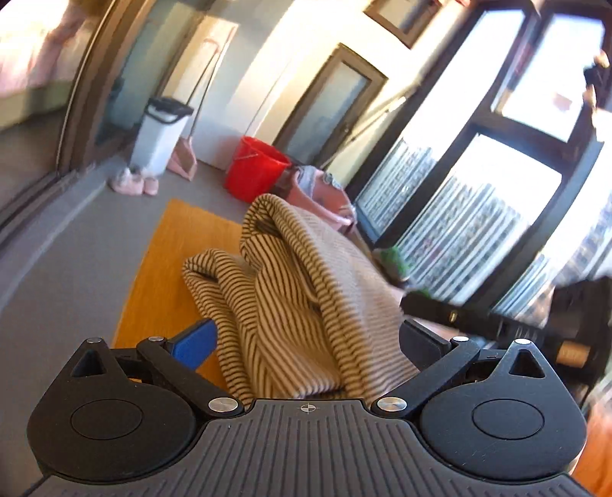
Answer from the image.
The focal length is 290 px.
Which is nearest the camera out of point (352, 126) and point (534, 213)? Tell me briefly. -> Point (534, 213) is nearer the lens.
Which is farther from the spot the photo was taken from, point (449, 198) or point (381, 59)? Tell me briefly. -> Point (381, 59) is further.
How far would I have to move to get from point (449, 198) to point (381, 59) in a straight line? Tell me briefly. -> About 1.10 metres apart.
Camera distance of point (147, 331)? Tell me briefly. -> It's 0.19 metres away.
